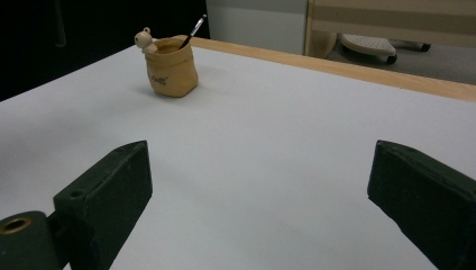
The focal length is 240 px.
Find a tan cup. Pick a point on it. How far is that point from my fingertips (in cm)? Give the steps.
Where the fingertips would meet: at (257, 148), depth ≈ 11.2 cm
Tan cup: at (172, 74), depth ≈ 38.4 cm
Forward = object depth − fingertip depth = 38.4 − 11.2 = 27.2 cm
Right of the fingertips ≈ -11.2 cm
Down from the fingertips ≈ -10.0 cm
Total distance = √(forward² + right² + down²) = √(27.2² + (-11.2)² + (-10.0)²) = 31.1 cm
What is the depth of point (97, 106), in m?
0.416
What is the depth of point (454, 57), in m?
1.649
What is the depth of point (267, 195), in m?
0.249
